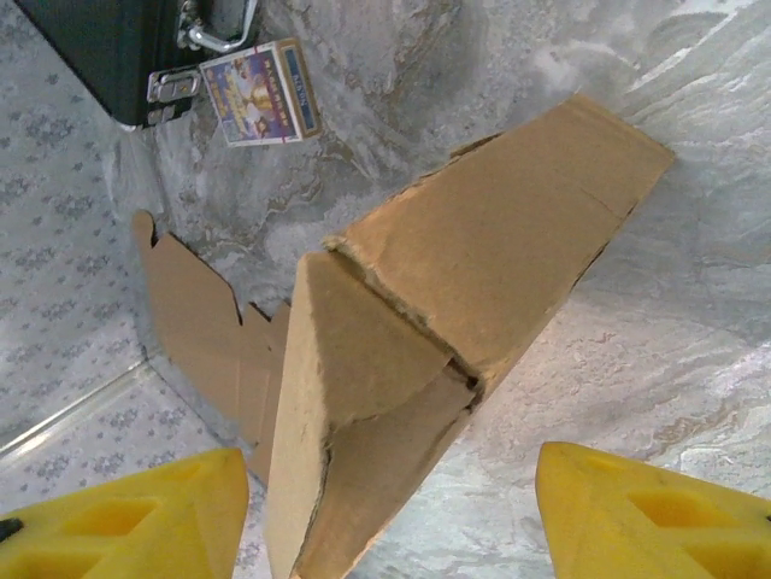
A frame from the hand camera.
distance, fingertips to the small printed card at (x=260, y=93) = 0.284 meters
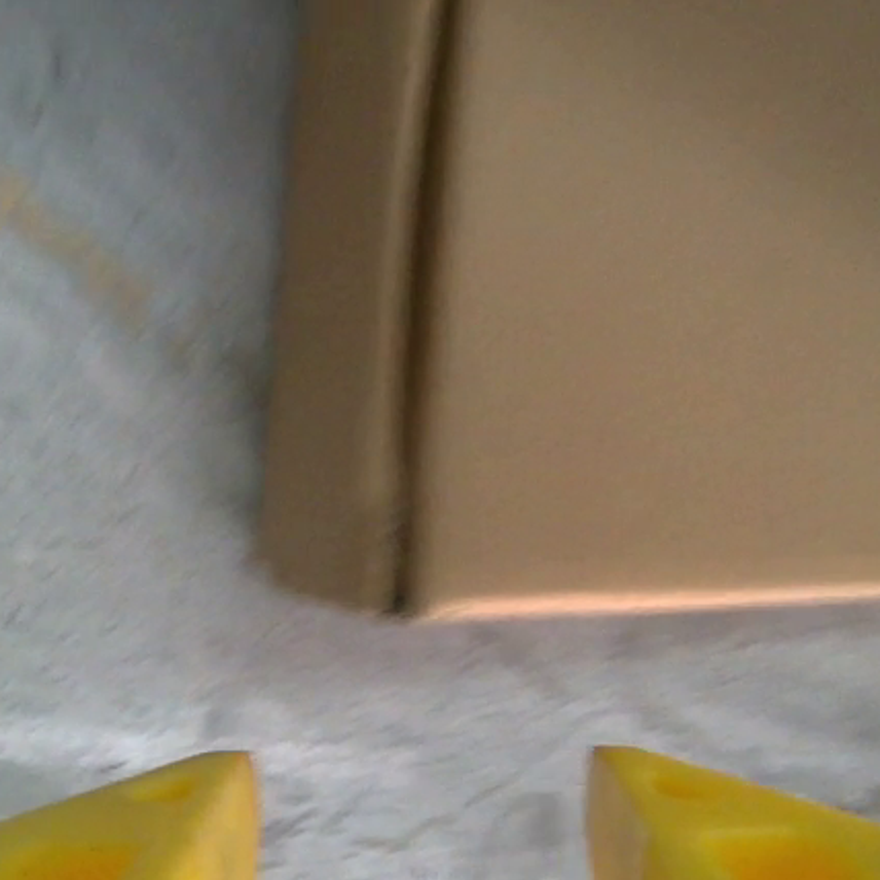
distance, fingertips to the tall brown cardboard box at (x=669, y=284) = 0.106 meters
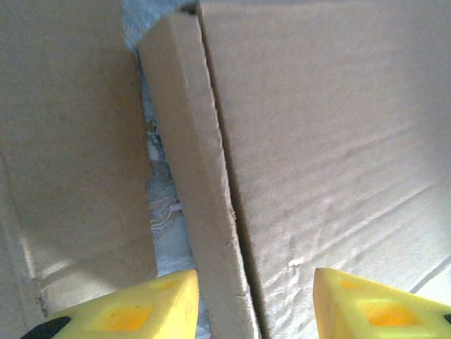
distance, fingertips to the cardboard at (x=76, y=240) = 0.083 meters
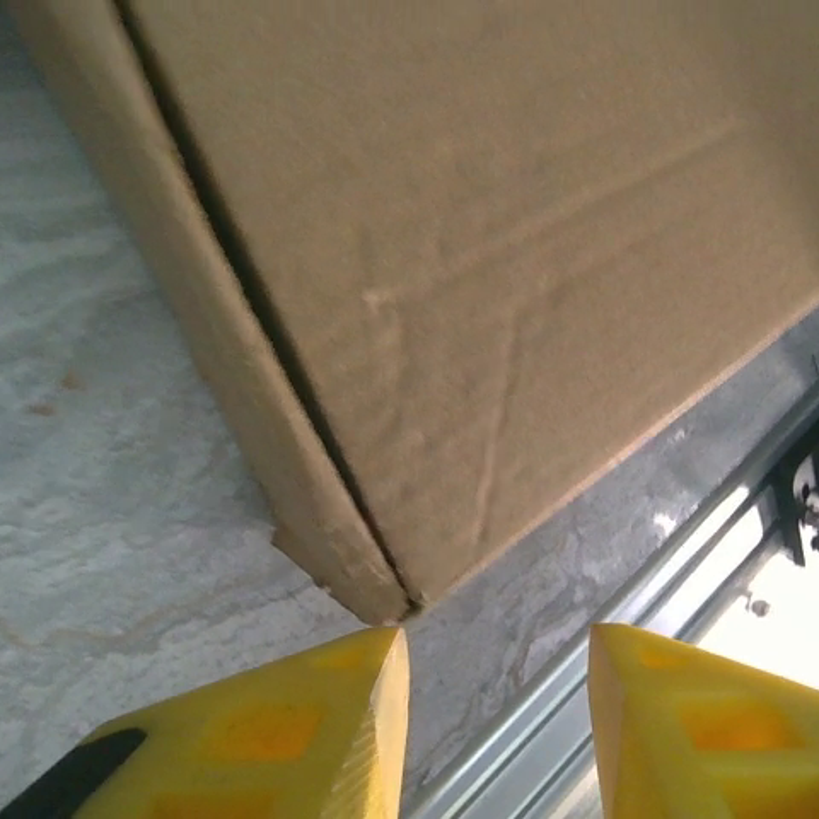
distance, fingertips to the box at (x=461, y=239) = 0.075 meters
